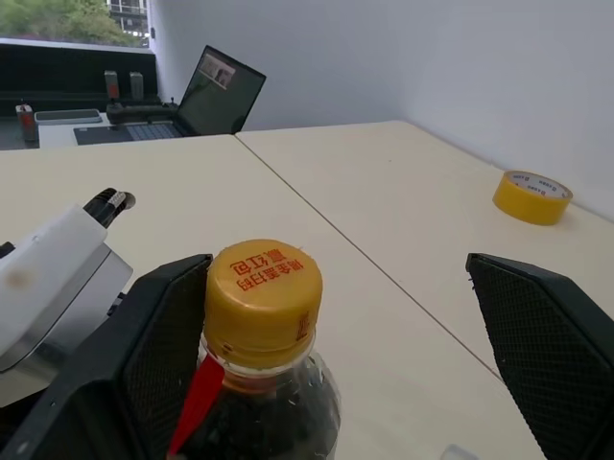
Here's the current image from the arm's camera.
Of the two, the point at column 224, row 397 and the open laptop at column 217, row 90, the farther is the open laptop at column 217, row 90.
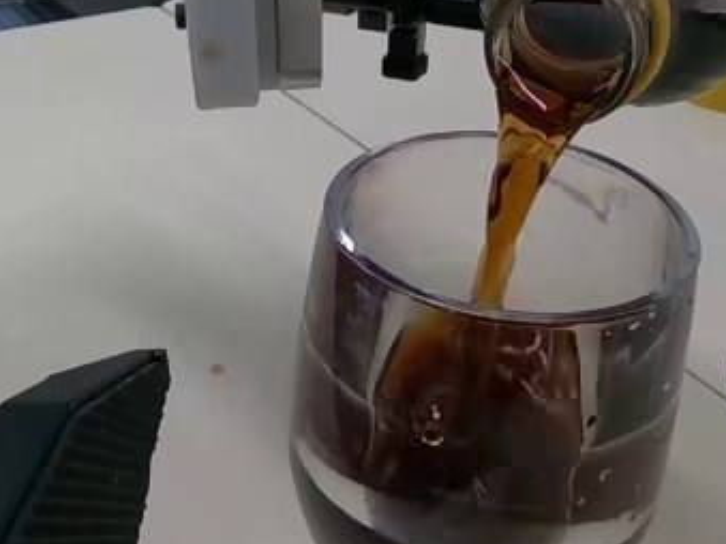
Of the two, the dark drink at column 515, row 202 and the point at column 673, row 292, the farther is the dark drink at column 515, row 202.
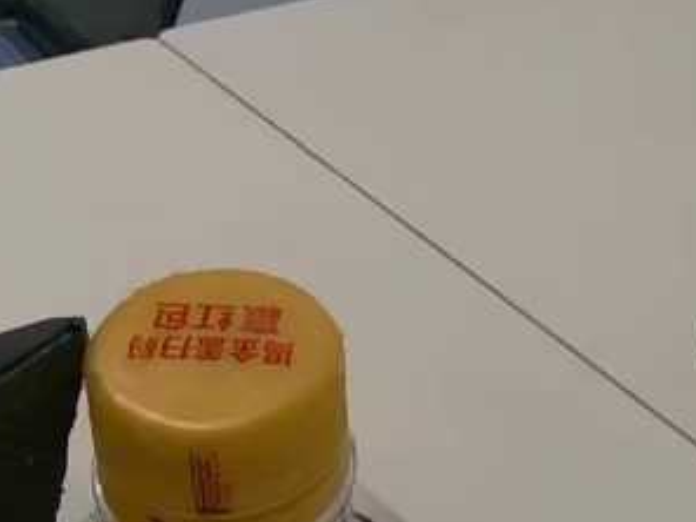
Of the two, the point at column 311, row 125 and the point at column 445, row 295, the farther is the point at column 311, row 125.
